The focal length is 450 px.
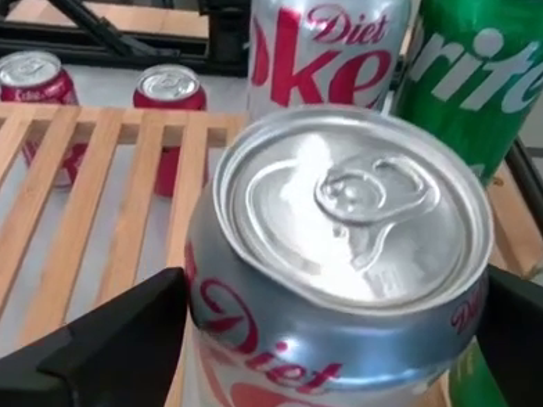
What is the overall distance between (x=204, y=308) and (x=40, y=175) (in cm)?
19.7

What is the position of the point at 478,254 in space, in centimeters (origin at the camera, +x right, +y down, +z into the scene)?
(4.0, 1.0, 8.5)

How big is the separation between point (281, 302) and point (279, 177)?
0.027 meters

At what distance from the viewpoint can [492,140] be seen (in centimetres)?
21.4

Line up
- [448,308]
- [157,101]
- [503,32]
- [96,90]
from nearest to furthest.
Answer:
[448,308] → [503,32] → [157,101] → [96,90]

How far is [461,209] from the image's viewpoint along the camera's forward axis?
9.1 centimetres

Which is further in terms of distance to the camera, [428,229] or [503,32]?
[503,32]

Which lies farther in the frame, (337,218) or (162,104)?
(162,104)

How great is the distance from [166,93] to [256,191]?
0.323 meters

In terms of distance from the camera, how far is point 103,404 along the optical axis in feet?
0.218

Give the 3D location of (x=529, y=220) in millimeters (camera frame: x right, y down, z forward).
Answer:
(150, 10, 253)

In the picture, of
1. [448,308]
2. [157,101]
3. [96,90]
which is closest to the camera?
[448,308]

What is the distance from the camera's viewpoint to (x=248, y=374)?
8.6 cm

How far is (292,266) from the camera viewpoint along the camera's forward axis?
8.0cm

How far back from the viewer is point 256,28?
187mm

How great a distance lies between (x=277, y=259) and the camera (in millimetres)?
80

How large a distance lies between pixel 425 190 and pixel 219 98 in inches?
20.55

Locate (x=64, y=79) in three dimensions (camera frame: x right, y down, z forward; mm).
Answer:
(-181, -109, 403)

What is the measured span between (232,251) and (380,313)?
0.028 meters

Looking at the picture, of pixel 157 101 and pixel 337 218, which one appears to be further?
pixel 157 101

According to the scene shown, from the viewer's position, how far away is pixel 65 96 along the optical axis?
0.403 m

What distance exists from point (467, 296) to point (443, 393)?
0.119 metres

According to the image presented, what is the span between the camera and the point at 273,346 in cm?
8.0
